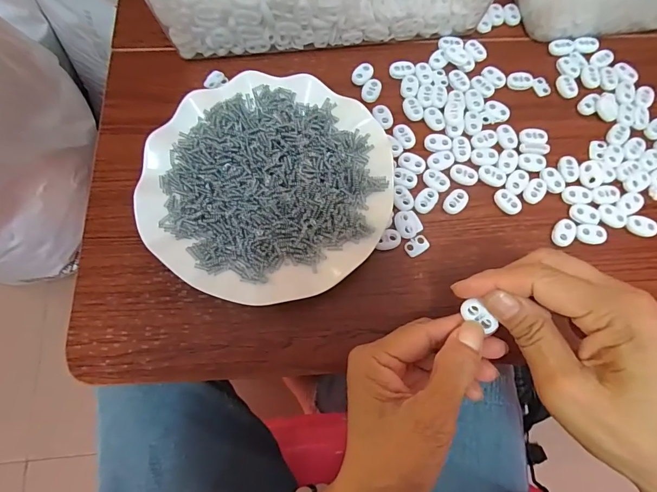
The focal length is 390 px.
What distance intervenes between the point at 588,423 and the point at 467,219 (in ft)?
0.553

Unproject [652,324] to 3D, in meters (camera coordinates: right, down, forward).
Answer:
(0.144, 0.035, 0.173)

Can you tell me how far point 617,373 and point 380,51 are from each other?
12.29 inches

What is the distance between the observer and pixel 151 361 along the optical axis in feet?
0.912

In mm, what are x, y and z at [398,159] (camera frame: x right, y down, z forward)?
(57, -72, 321)

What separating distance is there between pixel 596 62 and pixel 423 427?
0.357 m

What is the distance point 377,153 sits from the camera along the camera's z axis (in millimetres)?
303

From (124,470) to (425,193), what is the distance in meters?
0.365

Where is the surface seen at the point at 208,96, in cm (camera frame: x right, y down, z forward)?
(-9.7, -12.1, 31.6)

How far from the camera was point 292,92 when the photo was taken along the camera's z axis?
321mm

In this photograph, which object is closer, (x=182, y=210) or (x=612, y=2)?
(x=182, y=210)

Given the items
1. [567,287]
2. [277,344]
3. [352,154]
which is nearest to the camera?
[567,287]

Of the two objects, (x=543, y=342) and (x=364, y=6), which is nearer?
(x=543, y=342)

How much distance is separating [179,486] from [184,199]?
26.6 cm

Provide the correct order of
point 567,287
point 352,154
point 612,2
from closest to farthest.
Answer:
point 567,287 < point 352,154 < point 612,2

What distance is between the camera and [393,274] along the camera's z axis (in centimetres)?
29.6

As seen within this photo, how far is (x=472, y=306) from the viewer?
0.741 feet

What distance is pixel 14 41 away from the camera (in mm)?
451

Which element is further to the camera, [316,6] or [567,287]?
[316,6]

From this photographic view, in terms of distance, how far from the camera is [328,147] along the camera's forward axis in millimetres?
306

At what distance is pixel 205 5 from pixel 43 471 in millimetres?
881

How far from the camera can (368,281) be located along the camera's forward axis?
0.293 metres

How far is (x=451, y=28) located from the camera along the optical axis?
1.169 feet
